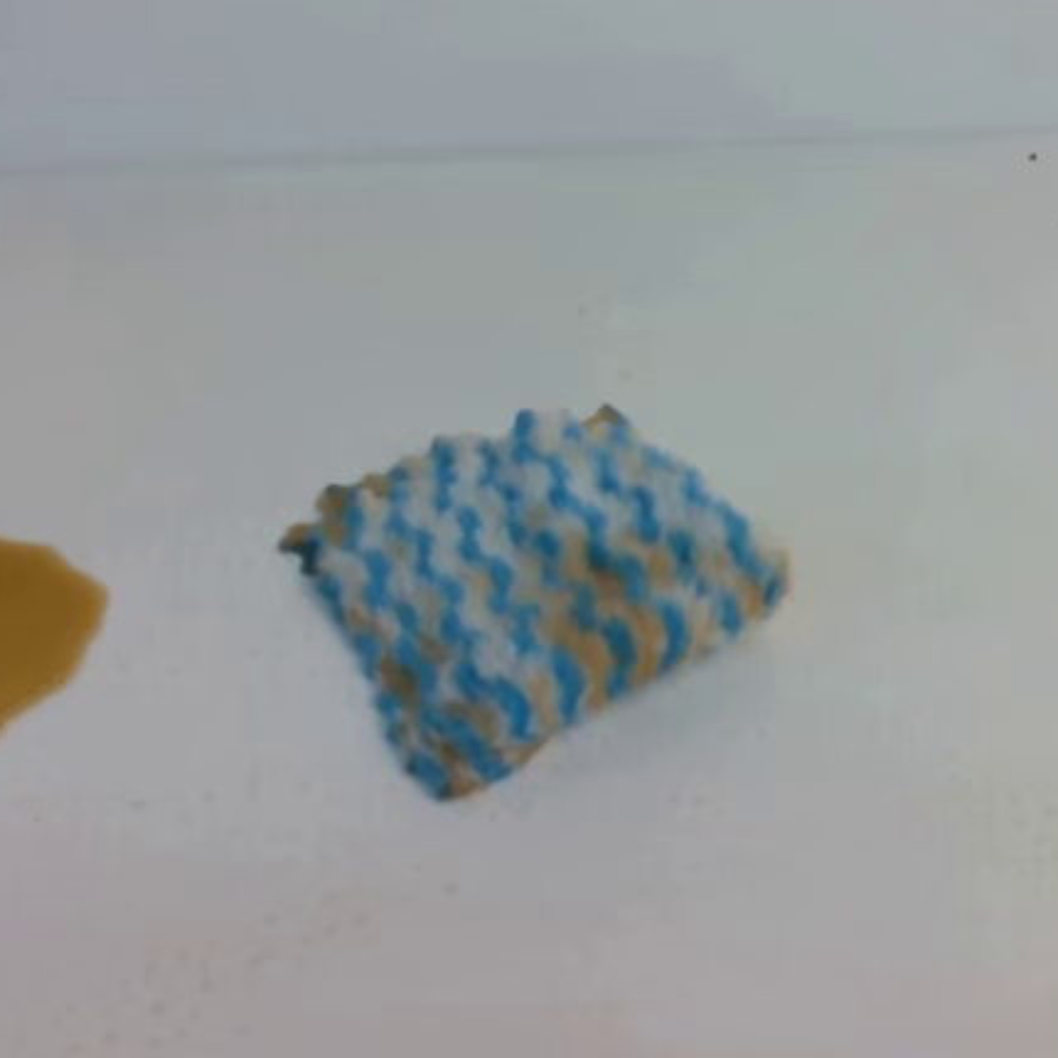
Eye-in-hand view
Is the rag at (537, 591)'s width bigger than 5cm?

Yep

